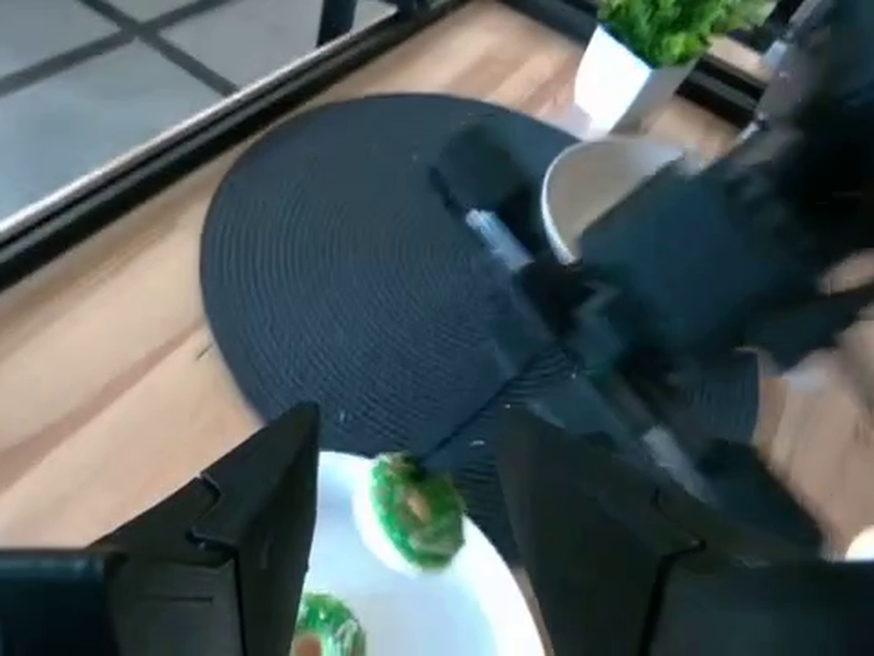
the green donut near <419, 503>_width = 3.2 cm
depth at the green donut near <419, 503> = 21.8 cm
